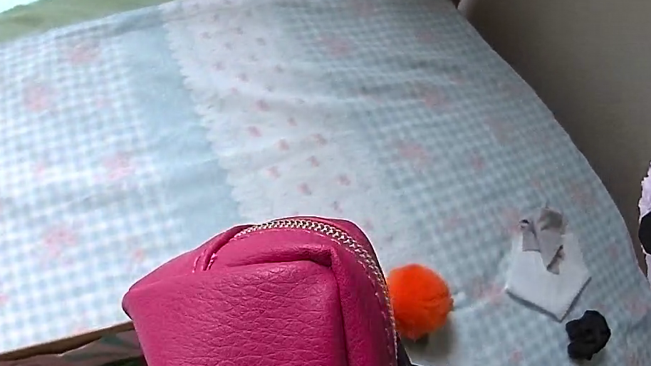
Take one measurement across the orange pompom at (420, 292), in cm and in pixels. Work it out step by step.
Physical size ≈ 7.2 cm
Edges: (414, 263), (429, 335)
Size in pixels = √((429 - 414)² + (335 - 263)²) = 74 px
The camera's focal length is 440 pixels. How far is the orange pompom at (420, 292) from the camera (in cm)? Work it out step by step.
Distance = focal length × physical size / size in pixels = 440 × 7.2 / 74 = 42.8 cm
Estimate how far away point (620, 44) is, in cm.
58.1
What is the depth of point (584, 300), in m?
0.499
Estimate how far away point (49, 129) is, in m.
0.467
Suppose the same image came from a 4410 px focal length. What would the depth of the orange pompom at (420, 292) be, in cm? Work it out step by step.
Distance = focal length × physical size / size in pixels = 4410 × 7.2 / 74 = 429.1 cm
